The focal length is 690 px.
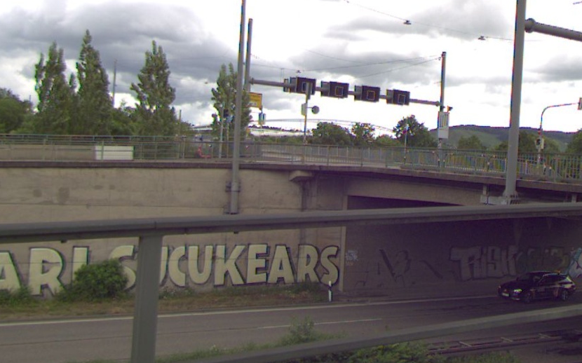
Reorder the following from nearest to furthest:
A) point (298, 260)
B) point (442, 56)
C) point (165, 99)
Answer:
point (298, 260)
point (165, 99)
point (442, 56)

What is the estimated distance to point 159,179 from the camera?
1351 inches

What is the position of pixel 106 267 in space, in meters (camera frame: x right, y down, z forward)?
(-8.34, 3.74, 32.74)

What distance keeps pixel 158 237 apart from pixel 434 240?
16.6m

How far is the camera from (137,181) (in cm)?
3391

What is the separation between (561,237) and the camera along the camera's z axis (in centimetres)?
4653

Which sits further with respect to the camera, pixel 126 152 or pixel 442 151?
pixel 126 152

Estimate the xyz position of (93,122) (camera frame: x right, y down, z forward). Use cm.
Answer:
(-1396, -413, 5073)

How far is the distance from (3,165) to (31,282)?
16.8 ft

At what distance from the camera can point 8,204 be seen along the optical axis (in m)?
31.6

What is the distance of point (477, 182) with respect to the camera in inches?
1122

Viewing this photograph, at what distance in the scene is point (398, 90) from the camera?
197 ft

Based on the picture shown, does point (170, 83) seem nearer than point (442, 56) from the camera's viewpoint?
Yes

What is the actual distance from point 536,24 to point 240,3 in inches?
627

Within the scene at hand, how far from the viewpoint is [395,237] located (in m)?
40.0

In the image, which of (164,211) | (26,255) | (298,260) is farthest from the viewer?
(298,260)

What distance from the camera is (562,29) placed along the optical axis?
25235 mm

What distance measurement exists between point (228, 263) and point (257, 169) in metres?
4.90

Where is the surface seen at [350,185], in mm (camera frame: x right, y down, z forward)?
(3305, 195, 37664)

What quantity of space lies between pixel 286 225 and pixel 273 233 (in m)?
0.84

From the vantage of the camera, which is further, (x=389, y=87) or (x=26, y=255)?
(x=389, y=87)

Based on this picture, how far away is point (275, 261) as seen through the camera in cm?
3717

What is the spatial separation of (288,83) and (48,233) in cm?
2814
